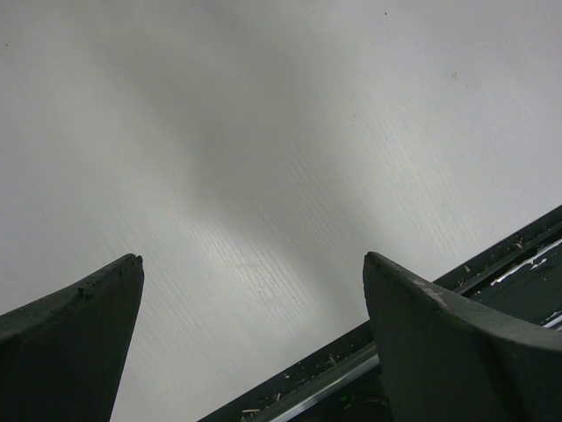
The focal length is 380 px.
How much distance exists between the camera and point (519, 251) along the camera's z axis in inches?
13.44

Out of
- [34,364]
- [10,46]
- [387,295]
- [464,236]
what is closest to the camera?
[34,364]

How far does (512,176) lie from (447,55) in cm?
11.3

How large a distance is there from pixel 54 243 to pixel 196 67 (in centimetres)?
18.4

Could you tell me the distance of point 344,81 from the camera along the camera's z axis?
0.30m

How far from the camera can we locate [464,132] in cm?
31.6

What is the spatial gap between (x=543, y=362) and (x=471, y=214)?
0.30m

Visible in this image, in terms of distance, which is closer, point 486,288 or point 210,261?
point 210,261

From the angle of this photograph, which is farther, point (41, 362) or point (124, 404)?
point (124, 404)

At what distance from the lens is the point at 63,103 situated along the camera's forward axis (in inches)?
11.12

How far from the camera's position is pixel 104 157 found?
0.29 m

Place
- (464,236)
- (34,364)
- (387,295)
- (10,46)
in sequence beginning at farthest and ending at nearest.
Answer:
(464,236)
(10,46)
(387,295)
(34,364)

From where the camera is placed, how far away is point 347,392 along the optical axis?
0.34 meters

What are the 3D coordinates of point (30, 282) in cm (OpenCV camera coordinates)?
(-21.2, 6.0, 30.5)

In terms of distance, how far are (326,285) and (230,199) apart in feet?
0.36

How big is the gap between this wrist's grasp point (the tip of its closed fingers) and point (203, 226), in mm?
170

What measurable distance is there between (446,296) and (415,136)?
0.772 feet

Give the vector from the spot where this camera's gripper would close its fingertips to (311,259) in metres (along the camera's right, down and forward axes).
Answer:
(0.037, 0.022, 0.175)

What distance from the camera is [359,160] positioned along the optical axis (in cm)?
31.2

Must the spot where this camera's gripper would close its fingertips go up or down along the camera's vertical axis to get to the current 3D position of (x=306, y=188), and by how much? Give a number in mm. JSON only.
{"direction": "up", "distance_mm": 37}

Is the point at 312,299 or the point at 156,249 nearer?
the point at 156,249

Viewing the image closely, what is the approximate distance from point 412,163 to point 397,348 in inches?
8.98

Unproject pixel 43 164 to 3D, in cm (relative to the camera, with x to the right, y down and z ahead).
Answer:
(-19.0, -3.7, 28.9)

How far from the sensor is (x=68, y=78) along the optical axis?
280 millimetres

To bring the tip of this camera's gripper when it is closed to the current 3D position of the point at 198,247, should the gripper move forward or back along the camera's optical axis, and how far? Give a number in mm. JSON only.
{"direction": "forward", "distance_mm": 164}

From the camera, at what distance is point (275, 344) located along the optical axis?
33.5 centimetres

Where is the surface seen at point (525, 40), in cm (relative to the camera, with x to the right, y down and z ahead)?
(19.0, -13.3, 30.7)
